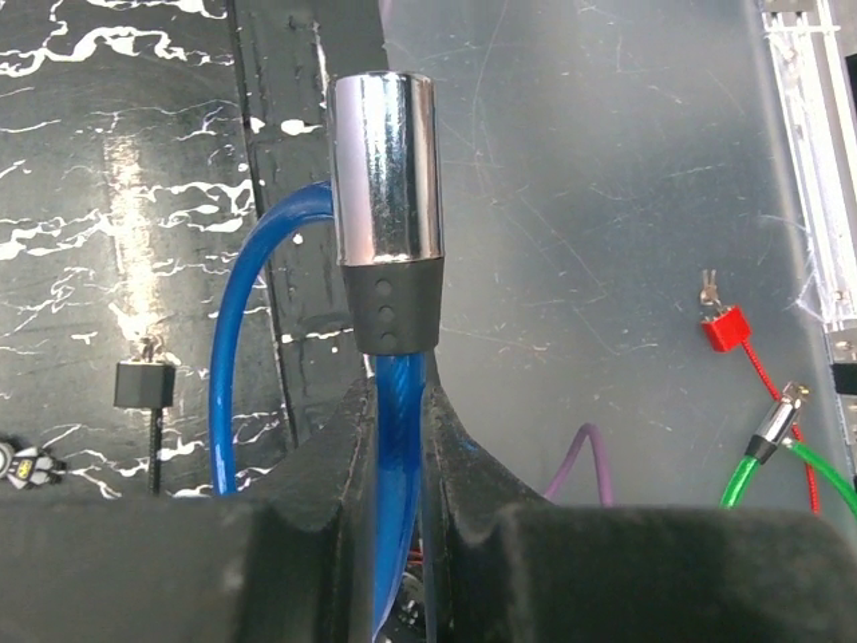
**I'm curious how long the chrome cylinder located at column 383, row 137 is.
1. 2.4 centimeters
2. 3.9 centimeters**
2

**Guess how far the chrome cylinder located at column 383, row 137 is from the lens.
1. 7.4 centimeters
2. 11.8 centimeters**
2

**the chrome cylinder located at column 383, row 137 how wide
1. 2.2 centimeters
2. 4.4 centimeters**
1

